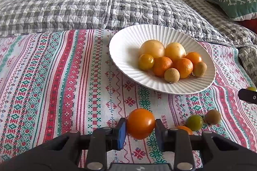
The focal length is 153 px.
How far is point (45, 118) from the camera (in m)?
0.19
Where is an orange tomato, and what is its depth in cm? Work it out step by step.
Position in the image: (140, 123)
Opposite edges: (131, 136), (148, 110)
Span in pixels = √((148 − 131)² + (136 − 110)²) = 31 px
Real span ≈ 3.1 cm
Depth = focal length × real span ÷ span in pixels = 153 × 3.1 ÷ 31 = 15.3 cm
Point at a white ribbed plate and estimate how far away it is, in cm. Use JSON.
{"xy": [124, 45], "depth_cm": 29.8}
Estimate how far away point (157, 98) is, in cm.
25.4
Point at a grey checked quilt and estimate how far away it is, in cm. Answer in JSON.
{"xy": [63, 2], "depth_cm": 32.6}
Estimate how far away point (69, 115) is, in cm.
19.8
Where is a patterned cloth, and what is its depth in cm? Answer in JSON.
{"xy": [42, 90], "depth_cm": 21.9}
